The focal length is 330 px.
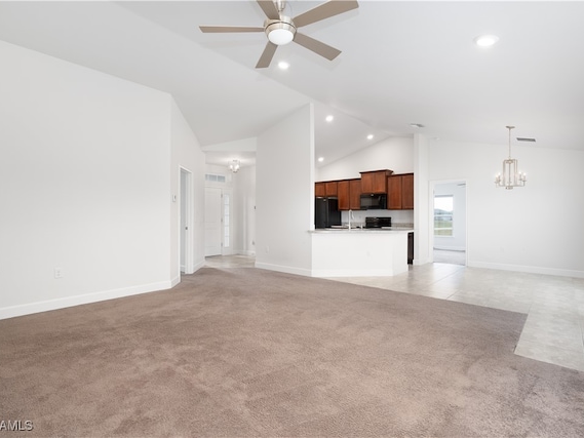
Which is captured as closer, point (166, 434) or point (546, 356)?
point (166, 434)

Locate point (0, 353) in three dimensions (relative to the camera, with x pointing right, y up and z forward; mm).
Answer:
(-2420, -1115, 2694)

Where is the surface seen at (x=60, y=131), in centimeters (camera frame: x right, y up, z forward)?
(-286, 108, 401)

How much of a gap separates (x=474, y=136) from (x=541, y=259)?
2812 mm

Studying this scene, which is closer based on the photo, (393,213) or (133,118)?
(133,118)

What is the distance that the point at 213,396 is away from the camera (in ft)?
6.83

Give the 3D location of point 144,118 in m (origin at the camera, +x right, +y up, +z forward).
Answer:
(-2.17, 1.48, 4.77)

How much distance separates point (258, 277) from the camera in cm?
616

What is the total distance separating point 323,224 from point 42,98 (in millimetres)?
6790

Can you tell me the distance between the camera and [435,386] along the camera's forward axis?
7.35 feet

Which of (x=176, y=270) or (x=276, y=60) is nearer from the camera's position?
(x=276, y=60)

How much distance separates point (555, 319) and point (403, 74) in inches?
131

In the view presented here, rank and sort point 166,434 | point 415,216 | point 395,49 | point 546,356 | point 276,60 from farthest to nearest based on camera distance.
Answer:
1. point 415,216
2. point 276,60
3. point 395,49
4. point 546,356
5. point 166,434

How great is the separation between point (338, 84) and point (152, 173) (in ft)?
9.95

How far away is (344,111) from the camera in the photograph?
636cm

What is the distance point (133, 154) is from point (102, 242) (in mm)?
1312

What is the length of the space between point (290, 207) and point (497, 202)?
452 cm

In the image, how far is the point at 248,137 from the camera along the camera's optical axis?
764cm

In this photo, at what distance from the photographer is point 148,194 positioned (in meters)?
4.84

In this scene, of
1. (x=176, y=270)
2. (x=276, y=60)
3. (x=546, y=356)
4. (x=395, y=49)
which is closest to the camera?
(x=546, y=356)

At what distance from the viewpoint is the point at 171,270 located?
204 inches

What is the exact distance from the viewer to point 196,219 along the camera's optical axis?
23.3 ft

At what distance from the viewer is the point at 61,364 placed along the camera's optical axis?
2.50m
